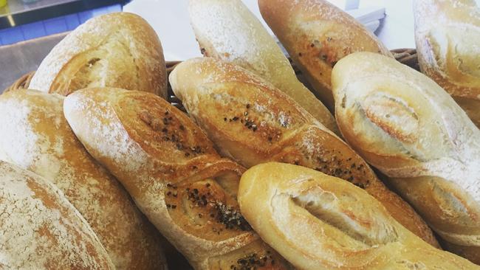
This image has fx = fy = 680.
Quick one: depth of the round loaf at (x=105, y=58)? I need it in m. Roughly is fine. ~0.59 metres
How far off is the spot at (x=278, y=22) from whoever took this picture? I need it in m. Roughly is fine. ~0.64 metres
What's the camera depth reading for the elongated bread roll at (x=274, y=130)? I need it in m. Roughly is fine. ~0.55 metres
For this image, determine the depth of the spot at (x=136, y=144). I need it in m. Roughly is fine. ~0.50 metres
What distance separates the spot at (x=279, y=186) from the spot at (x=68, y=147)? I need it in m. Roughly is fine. ~0.16 metres
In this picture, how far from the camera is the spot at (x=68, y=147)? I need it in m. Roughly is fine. ~0.51 metres
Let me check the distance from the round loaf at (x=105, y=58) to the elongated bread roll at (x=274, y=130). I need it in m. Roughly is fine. ~0.16 metres
